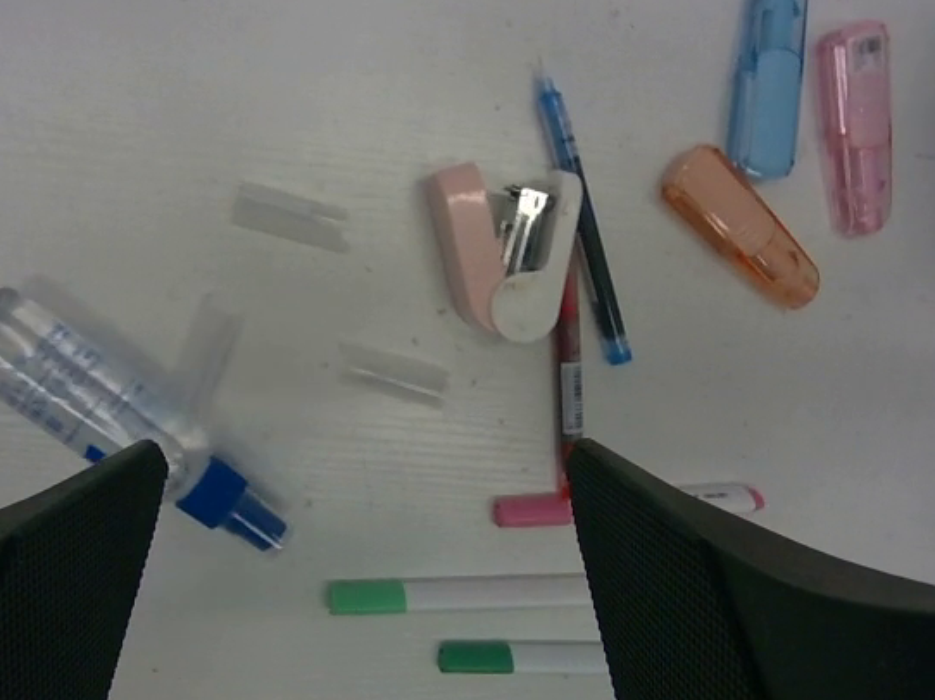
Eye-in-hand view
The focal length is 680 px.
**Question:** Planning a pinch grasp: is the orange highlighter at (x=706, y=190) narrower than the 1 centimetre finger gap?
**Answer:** nope

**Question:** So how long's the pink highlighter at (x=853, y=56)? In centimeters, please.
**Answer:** The length of the pink highlighter at (x=853, y=56) is about 8.4 centimetres.

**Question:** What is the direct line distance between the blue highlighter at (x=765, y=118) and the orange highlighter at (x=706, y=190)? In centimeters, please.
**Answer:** The distance from the blue highlighter at (x=765, y=118) to the orange highlighter at (x=706, y=190) is 3.8 centimetres.

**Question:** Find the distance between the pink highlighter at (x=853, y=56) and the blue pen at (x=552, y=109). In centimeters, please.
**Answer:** The pink highlighter at (x=853, y=56) and the blue pen at (x=552, y=109) sit about 12.7 centimetres from each other.

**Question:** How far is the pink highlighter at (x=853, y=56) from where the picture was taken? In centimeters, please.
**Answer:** The distance from the camera to the pink highlighter at (x=853, y=56) is 26.7 centimetres.

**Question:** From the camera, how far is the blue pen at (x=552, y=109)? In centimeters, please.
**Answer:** Seen from the camera, the blue pen at (x=552, y=109) lies at a depth of 25.5 centimetres.

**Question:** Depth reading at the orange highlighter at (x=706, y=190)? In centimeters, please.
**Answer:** The camera is separated from the orange highlighter at (x=706, y=190) by 26.4 centimetres.

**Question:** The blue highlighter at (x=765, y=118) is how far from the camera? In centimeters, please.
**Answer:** Along the camera's viewing axis, the blue highlighter at (x=765, y=118) is 26.4 centimetres out.

